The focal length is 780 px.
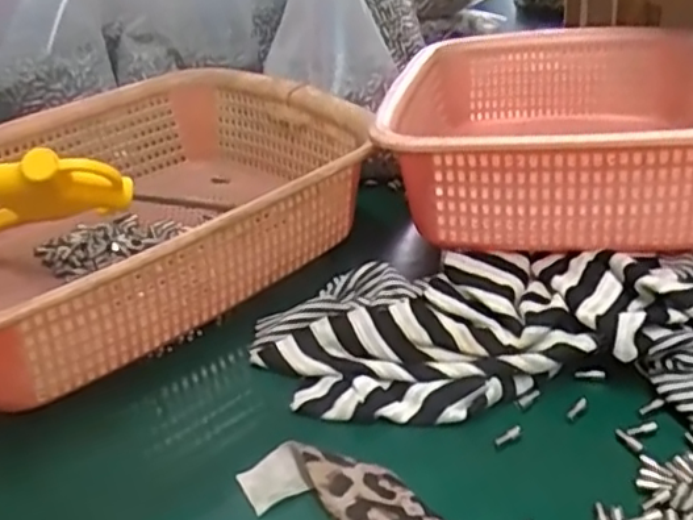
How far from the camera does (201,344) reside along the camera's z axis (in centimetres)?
43.8

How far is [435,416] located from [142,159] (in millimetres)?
322

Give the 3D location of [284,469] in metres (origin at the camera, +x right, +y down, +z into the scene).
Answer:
(-0.026, 0.089, 0.335)

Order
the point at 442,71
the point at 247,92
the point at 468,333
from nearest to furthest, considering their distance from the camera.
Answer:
the point at 468,333
the point at 247,92
the point at 442,71

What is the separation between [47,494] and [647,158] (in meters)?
0.328

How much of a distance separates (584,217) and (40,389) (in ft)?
0.918

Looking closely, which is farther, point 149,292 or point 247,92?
point 247,92

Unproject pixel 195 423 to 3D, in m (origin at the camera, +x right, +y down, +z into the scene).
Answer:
(-0.071, 0.077, 0.368)

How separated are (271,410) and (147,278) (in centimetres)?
8.6

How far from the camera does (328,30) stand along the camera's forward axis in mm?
545

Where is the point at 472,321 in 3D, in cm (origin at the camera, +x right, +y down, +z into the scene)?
(6.3, 3.1, 39.6)

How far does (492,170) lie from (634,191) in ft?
0.226

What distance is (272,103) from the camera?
54.4 cm

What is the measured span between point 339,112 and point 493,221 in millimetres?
128

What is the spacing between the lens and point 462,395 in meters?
0.364

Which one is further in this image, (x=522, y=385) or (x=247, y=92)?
(x=247, y=92)

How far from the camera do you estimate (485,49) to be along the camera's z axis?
2.062ft

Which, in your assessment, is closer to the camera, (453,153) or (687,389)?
(687,389)

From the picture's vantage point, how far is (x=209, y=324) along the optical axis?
43.2 centimetres

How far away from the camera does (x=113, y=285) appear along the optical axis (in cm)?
35.2

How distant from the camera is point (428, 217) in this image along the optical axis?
1.404ft

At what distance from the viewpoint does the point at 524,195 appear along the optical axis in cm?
40.2

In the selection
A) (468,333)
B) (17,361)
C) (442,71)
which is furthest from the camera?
(442,71)
